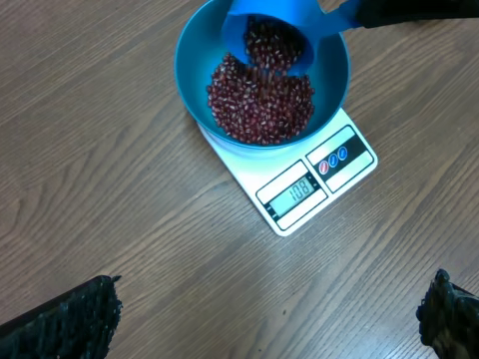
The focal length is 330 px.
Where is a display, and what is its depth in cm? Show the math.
Location: (300, 189)
Edges: (273, 210), (309, 183)
Apparent span = √((309 − 273)² + (210 − 183)²) = 45 px
True span ≈ 5.2 cm
Depth = focal length × true span ÷ apparent span = 330 × 5.2 ÷ 45 = 38.1 cm
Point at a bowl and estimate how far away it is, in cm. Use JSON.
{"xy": [201, 49], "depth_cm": 33.8}
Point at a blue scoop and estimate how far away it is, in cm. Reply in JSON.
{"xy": [338, 21], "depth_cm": 23.0}
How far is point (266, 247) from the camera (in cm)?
37.9
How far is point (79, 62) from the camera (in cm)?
40.2
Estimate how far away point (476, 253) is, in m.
0.394
